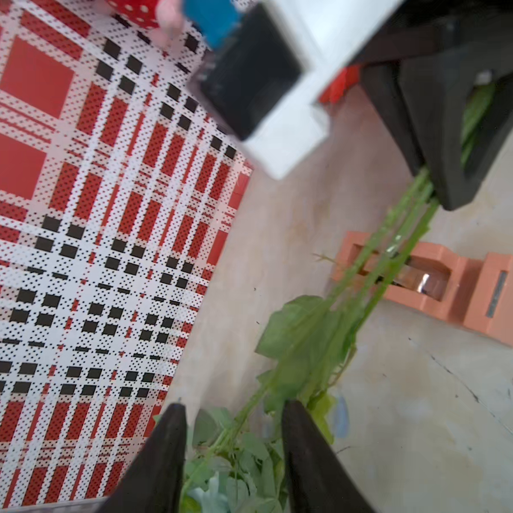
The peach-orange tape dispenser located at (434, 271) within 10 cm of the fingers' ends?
no

